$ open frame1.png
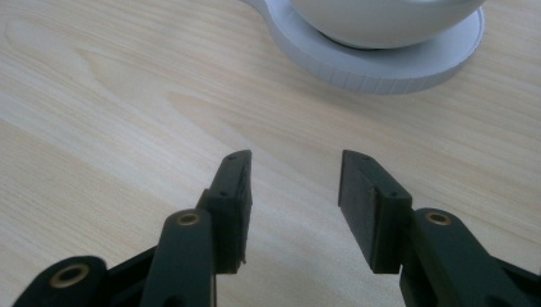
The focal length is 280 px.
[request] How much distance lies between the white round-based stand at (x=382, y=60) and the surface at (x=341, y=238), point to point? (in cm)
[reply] 11.8 cm
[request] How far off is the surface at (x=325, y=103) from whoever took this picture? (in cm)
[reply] 18.4 cm
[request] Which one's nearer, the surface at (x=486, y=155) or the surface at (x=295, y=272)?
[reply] the surface at (x=295, y=272)
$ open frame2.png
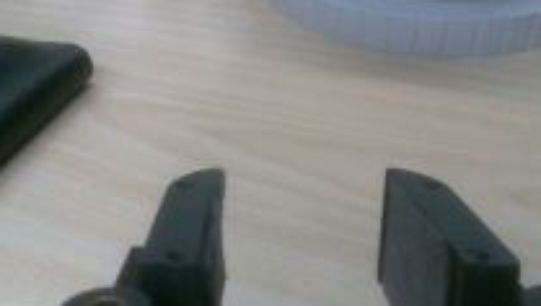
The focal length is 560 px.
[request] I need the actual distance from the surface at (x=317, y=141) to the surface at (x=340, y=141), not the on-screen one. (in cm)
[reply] 0.7 cm
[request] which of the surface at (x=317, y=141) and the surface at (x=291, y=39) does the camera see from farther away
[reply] the surface at (x=291, y=39)
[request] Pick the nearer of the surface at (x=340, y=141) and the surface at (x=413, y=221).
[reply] the surface at (x=413, y=221)
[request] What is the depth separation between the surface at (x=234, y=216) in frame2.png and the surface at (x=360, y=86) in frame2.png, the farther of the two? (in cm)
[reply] 3.9 cm
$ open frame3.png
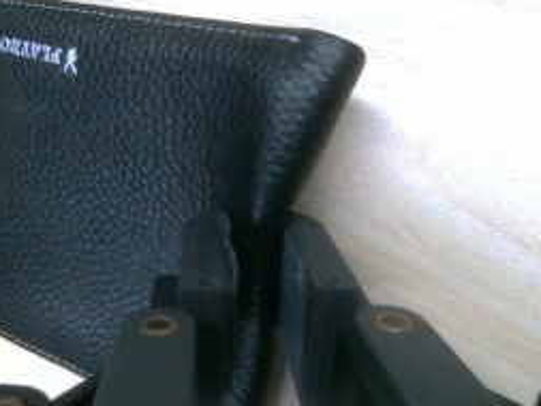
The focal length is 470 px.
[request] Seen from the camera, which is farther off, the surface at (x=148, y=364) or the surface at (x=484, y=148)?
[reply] the surface at (x=484, y=148)
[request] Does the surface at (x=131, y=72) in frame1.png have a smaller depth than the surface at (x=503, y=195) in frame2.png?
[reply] no
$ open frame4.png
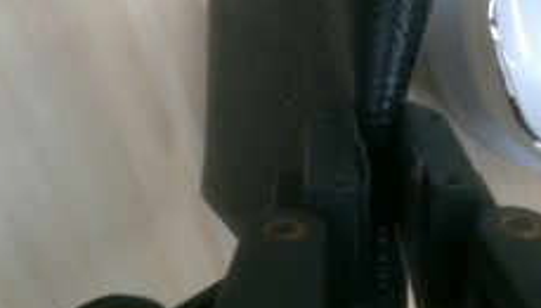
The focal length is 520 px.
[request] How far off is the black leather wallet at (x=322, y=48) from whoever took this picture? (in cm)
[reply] 10.9 cm
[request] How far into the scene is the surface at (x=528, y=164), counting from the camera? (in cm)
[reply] 26.2 cm
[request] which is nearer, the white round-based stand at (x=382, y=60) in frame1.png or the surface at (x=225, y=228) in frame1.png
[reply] the surface at (x=225, y=228) in frame1.png
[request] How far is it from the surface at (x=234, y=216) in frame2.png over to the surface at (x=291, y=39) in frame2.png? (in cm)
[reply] 8.9 cm
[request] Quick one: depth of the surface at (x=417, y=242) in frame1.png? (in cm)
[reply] 6.5 cm
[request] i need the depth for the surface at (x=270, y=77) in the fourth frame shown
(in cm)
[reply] 14.7 cm
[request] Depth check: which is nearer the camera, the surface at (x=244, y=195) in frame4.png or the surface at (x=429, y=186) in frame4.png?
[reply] the surface at (x=429, y=186) in frame4.png
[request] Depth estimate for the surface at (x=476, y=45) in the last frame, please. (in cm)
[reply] 19.4 cm
